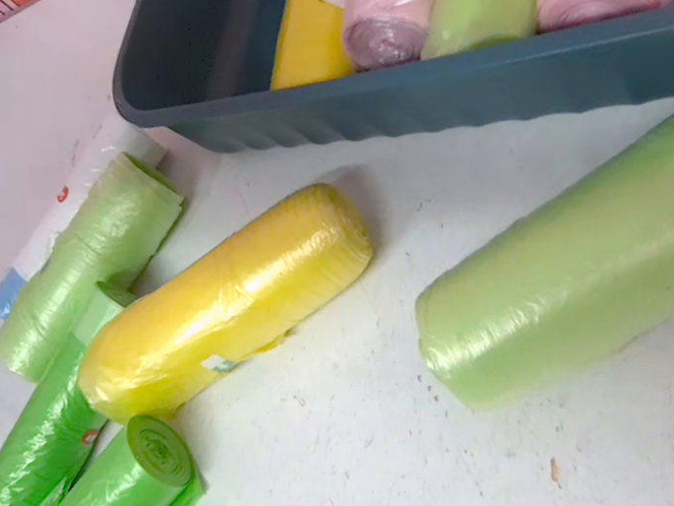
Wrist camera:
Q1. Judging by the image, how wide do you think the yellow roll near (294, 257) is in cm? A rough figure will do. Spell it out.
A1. Five centimetres.

